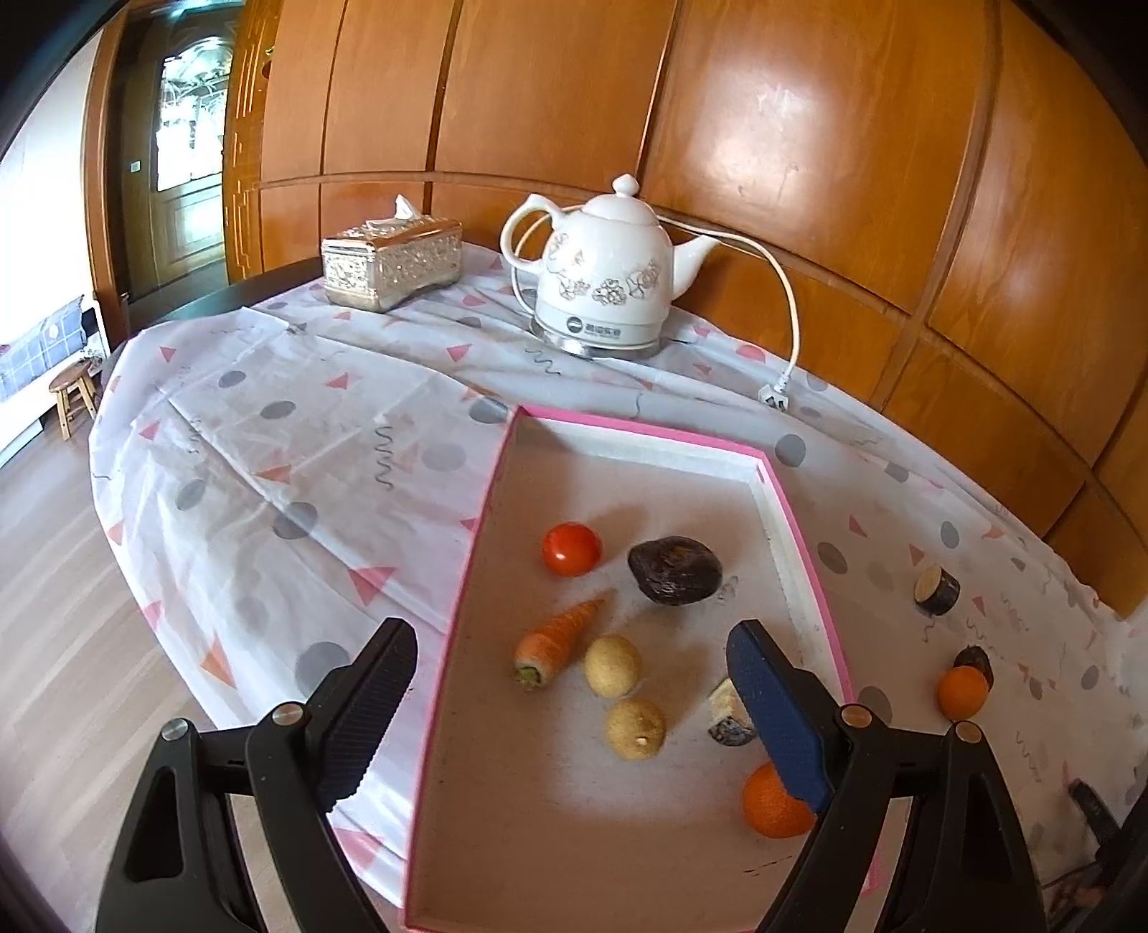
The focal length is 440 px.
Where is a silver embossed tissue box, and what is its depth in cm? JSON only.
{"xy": [380, 260], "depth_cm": 43.0}
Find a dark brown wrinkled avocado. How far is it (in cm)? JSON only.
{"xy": [675, 571], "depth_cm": 21.0}
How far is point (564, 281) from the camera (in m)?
0.405
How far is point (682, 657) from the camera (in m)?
0.206
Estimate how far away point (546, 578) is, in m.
0.229
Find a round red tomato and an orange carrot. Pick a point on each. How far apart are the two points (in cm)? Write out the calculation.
Round red tomato: at (572, 549), depth: about 21.9 cm
Orange carrot: at (544, 652), depth: about 17.6 cm
Offset in the image plane: about 4.1 cm
Depth offset = 21.9 - 17.6 = 4.3 cm
Distance = sqrt(offset in the image plane^2 + depth offset^2) = sqrt(4.1^2 + 4.3^2) = 5.9 cm
